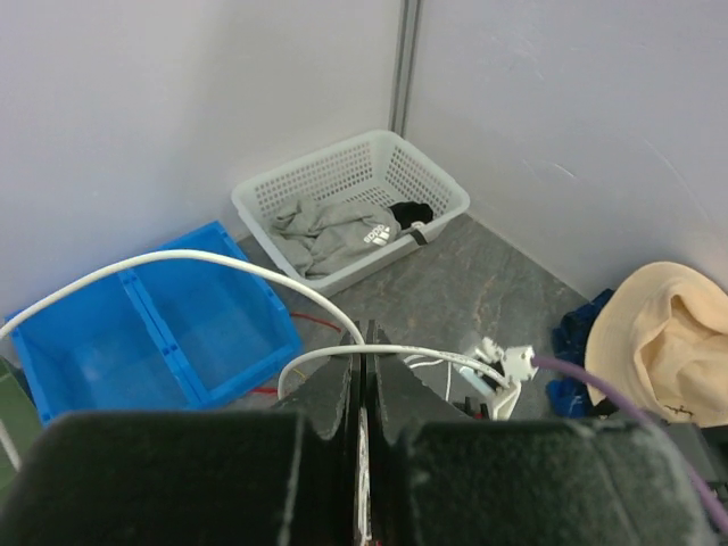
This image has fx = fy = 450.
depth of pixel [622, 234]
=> Estimated at 28.3 inches.
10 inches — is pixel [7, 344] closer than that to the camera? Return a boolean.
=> false
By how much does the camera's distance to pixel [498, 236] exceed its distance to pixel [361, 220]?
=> By about 4.9 inches.
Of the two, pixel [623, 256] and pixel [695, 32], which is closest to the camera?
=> Pixel [695, 32] is closest.
